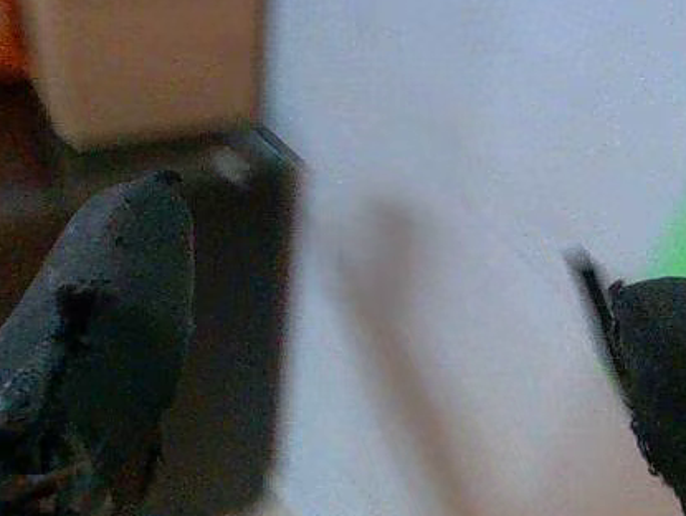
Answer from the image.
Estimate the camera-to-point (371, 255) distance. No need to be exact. about 54 cm
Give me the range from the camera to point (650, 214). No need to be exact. about 31 cm
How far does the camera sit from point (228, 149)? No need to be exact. about 57 cm
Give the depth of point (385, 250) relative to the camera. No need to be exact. about 52 cm
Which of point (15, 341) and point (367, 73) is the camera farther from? point (367, 73)
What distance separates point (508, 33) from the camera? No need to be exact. about 36 cm
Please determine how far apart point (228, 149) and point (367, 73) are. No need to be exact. about 16 cm
